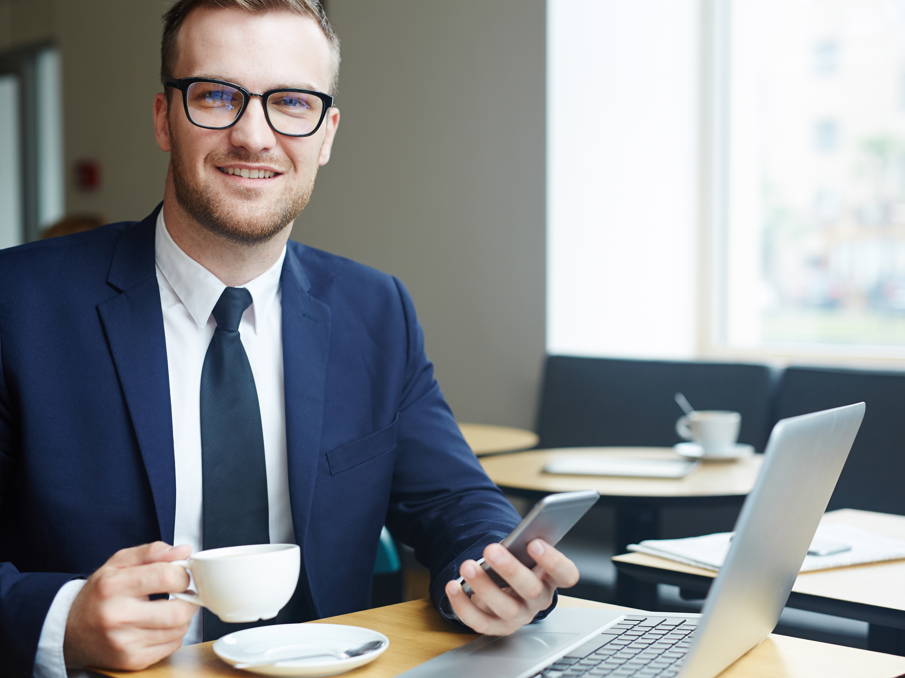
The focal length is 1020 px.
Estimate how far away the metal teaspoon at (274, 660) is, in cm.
92.8
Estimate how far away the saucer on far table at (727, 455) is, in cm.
248.4
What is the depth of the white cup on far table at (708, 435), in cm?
246.5
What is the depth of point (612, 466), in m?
2.299
